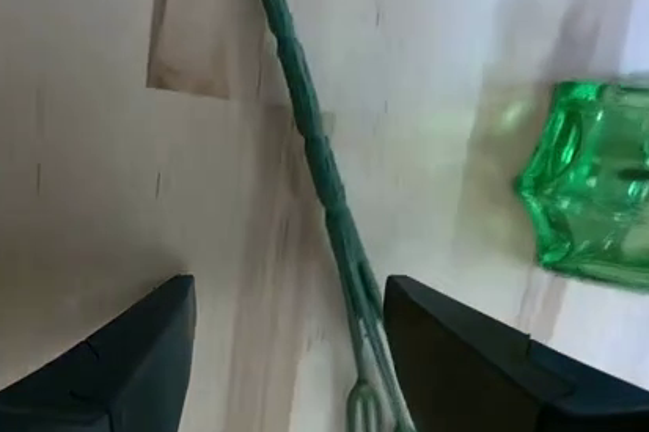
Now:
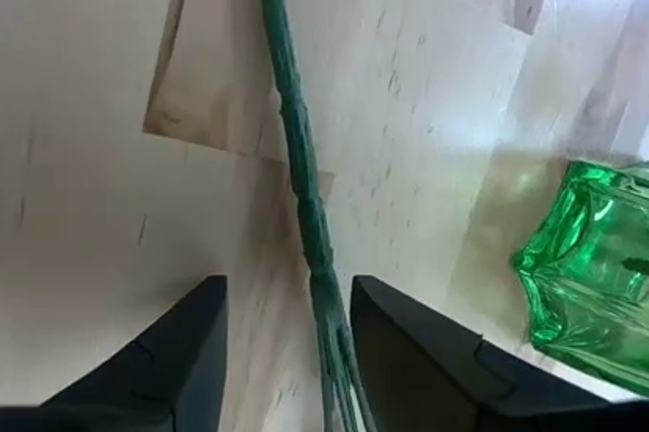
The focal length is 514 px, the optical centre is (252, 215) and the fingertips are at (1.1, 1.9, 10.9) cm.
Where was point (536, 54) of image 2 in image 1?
out of view
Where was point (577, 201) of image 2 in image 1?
[567, 121]
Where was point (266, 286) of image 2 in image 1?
[282, 234]
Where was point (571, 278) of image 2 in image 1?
[572, 194]
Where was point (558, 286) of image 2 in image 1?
[561, 203]
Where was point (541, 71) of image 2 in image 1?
out of view
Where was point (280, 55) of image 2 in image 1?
out of view
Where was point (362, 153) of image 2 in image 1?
[358, 90]
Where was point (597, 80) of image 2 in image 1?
[572, 0]
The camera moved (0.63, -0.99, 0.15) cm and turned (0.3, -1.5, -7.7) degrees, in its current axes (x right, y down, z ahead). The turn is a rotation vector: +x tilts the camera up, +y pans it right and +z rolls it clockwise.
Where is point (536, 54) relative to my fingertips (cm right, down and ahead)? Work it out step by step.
In image 1: out of view, so can't triangulate
Estimated depth ~ 12.6 cm
Right of the camera = (x - centre x) * depth / focal length = (536 - 252) * 12.6 / 514 = 7.0 cm
Down from the camera = (y - centre y) * depth / focal length = (54 - 215) * 12.6 / 514 = -3.9 cm
Offset = (right, down, depth) - fingertips = (7.0, -3.9, 12.6) - (1.1, 1.9, 10.9) = (5.9, -5.8, 1.7) cm
If I closed now, would that point be between the fingertips? no
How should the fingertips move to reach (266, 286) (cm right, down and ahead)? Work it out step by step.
In image 1: (282, 234)
Lens distortion: small
With the camera's turn undone = (282, 234) rotated by (-0.3, 1.5, 7.7) degrees = (292, 241)
Parallax in y = 241 - 286 = -45 px
Pixels from centre = 241 - 215 = 26 px
Depth = (focal length * move down - pixels from centre * move ahead) / parallax = (514 * (-0.99) - 26 * 0.15) / (-45) = (-508.86 - 3.9) / (-45) = -512.76 / (-45) = 11.4 cm
Right of the camera = (x - centre x) * depth / focal length = (266 - 252) * 11.4 / 514 = 0.3 cm
Down from the camera = (y - centre y) * depth / focal length = (286 - 215) * 11.4 / 514 = 1.6 cm
Offset = (right, down, depth) - fingertips = (0.3, 1.6, 11.4) - (1.1, 1.9, 10.9) = (-0.8, -0.3, 0.5) cm
If I closed now, would that point be between the fingertips? maybe
